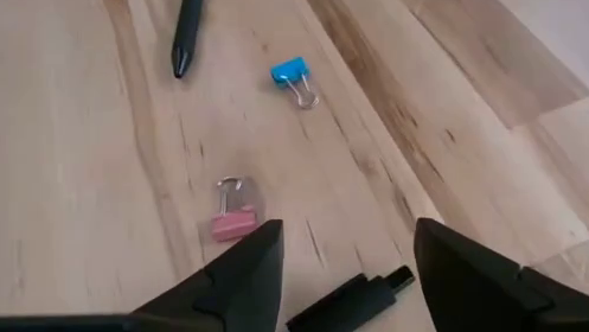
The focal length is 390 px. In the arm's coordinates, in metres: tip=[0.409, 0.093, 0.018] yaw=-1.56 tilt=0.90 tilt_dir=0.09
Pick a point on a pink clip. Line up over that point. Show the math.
Pink clip: at (234, 223)
Spot straight below the gripper: (357, 262)
Gap right in the image: about -0.044 m
Gap up in the image: about 0.014 m
Image right, in the arm's axes = (cos(yaw), sin(yaw)) = (cos(-1.56), sin(-1.56)) = (0.011, -1.000)
Image up, in the arm's axes = (-sin(yaw), cos(yaw)) = (1.000, 0.011)
Move = gap right * image right + gap up * image up = -0.044 * (0.011, -1.000) + 0.014 * (1.000, 0.011) = (0.014, 0.044) m
Goal = tip + move = (0.409, 0.093) + (0.014, 0.044) = (0.423, 0.137) m
Distance to move = sqrt(0.014^2 + 0.044^2) = 0.046 m
Lined up already (within 0.02 m)? 0.046 >= 0.02, so no
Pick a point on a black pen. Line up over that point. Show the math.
Black pen: at (184, 45)
Spot straight below the gripper: (357, 262)
Gap right in the image: about -0.076 m
Gap up in the image: about 0.102 m
Image right, in the arm's axes = (cos(yaw), sin(yaw)) = (cos(-1.56), sin(-1.56)) = (0.011, -1.000)
Image up, in the arm's axes = (-sin(yaw), cos(yaw)) = (1.000, 0.011)
Move = gap right * image right + gap up * image up = -0.076 * (0.011, -1.000) + 0.102 * (1.000, 0.011) = (0.101, 0.077) m
Goal = tip + move = (0.409, 0.093) + (0.101, 0.077) = (0.510, 0.170) m
Distance to move = sqrt(0.101^2 + 0.077^2) = 0.127 m
Lined up already (within 0.02 m)? 0.127 >= 0.02, so no
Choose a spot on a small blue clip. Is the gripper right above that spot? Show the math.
Small blue clip: at (289, 72)
Spot straight below the gripper: (357, 262)
Gap right in the image: about -0.026 m
Gap up in the image: about 0.083 m
Image right, in the arm's axes = (cos(yaw), sin(yaw)) = (cos(-1.56), sin(-1.56)) = (0.011, -1.000)
Image up, in the arm's axes = (-sin(yaw), cos(yaw)) = (1.000, 0.011)
Move = gap right * image right + gap up * image up = -0.026 * (0.011, -1.000) + 0.083 * (1.000, 0.011) = (0.083, 0.027) m
Goal = tip + move = (0.409, 0.093) + (0.083, 0.027) = (0.492, 0.120) m
Distance to move = sqrt(0.083^2 + 0.027^2) = 0.087 m
Lined up (within 0.02 m)? 0.087 >= 0.02, so no
